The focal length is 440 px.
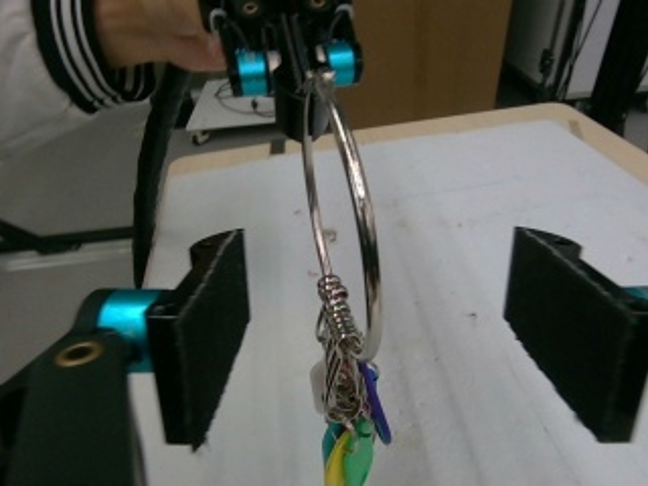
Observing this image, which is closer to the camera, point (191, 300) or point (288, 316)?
point (191, 300)

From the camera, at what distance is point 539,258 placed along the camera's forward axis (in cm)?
9.9

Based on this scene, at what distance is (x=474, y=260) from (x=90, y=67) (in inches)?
12.58

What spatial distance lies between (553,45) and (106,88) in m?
2.046

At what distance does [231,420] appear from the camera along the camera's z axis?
0.283 meters

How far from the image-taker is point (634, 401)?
7.5 cm

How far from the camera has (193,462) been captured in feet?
0.860

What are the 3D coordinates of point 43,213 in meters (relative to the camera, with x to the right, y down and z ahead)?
(-1.109, -0.117, 1.752)

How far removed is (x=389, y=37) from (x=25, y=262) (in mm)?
1630

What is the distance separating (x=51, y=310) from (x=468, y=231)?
138.0 cm

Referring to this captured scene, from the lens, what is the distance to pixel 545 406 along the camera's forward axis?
10.64 inches

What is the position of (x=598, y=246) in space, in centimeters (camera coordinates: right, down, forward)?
(24.2, 0.3, 38.1)

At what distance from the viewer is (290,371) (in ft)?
1.006

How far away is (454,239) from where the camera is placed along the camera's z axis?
1.328 ft

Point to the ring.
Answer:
(369,244)

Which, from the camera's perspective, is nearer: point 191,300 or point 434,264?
point 191,300

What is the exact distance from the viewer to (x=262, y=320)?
346 mm

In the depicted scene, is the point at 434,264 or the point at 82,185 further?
the point at 82,185
